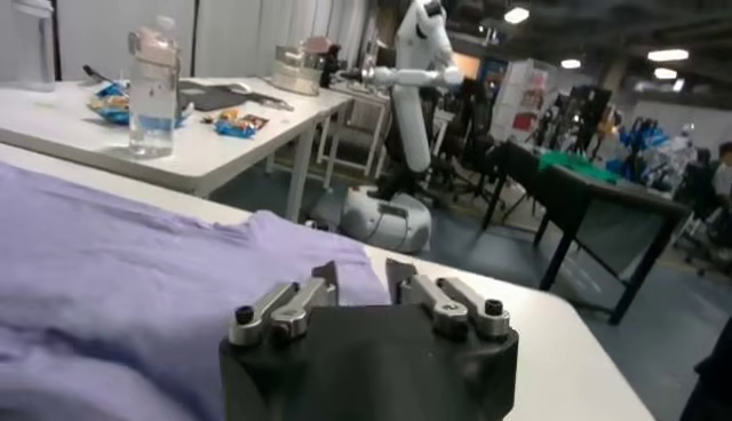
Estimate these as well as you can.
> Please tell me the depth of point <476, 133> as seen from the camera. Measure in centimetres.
I'd estimate 349.5 cm.
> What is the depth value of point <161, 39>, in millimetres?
That's 595 mm.
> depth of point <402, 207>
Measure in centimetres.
Roughly 233.6 cm.
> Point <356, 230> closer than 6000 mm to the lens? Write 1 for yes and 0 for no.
1
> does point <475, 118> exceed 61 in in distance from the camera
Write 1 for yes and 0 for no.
1
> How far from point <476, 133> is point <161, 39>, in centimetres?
Somewhere around 322.2 cm.
